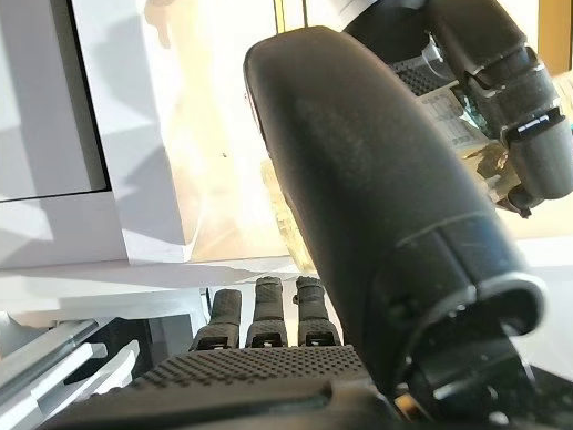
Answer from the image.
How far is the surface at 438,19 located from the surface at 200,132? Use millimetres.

173

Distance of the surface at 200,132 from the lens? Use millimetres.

259

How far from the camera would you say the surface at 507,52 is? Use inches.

4.8

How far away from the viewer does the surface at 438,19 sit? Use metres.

0.151

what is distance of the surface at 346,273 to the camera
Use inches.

2.4

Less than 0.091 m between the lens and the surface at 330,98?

Yes.

